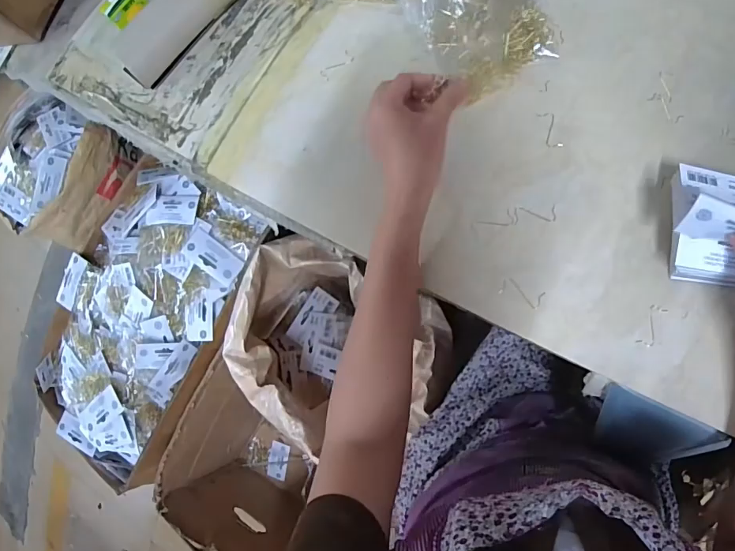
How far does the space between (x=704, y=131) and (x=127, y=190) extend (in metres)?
0.90

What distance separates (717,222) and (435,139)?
0.782 ft

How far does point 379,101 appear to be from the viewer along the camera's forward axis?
1.257 feet

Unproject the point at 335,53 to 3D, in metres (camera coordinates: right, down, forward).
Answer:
(-0.043, -0.234, 0.477)

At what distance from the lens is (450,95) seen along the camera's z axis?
392 mm

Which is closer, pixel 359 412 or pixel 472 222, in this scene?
pixel 359 412

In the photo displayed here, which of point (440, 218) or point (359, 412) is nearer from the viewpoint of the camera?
point (359, 412)

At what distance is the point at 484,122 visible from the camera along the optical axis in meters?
0.43

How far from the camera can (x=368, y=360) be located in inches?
14.42

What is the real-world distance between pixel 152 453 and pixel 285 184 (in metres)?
0.60

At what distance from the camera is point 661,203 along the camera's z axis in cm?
38.3

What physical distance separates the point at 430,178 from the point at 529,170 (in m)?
0.11

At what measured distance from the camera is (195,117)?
503mm

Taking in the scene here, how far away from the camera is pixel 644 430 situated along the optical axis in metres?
0.41

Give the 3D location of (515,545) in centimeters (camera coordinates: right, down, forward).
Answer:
(8.1, 16.5, 25.0)

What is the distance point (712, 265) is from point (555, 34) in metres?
0.28

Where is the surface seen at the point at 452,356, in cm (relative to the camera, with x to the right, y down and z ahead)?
(11.8, 11.5, 66.9)

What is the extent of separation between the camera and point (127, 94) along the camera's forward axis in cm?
53.8

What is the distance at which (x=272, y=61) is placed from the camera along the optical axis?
1.618 feet

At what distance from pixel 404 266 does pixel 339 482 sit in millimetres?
172
